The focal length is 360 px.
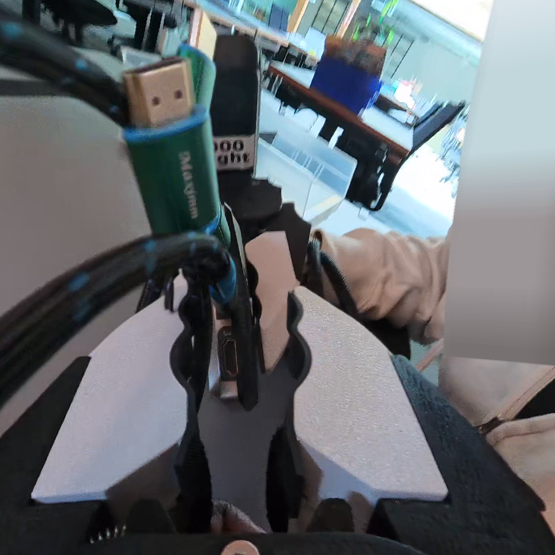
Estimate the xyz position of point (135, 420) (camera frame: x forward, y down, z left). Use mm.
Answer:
(70, 30, 30)

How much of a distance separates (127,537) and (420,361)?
0.381 meters

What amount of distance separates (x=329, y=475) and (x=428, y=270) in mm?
354

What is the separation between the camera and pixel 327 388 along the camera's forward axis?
0.082 m

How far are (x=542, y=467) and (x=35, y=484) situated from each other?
21.4 centimetres

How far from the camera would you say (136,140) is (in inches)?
2.92

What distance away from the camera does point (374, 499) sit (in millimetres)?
59

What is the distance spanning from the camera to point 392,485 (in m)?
0.062

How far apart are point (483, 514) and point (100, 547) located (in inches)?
2.37

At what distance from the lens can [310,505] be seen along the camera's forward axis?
0.069m

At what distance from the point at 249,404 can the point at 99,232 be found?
0.244 meters

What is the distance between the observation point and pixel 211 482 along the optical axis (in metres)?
0.189

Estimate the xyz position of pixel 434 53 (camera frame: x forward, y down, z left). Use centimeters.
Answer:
(557.0, -300.8, -211.3)

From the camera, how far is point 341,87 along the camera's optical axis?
1751 mm

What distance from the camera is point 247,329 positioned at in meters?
0.156

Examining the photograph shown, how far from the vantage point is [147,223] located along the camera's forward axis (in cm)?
36.7

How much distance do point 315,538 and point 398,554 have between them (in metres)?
0.012

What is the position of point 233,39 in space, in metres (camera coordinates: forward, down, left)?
(0.194, -0.118, 0.024)
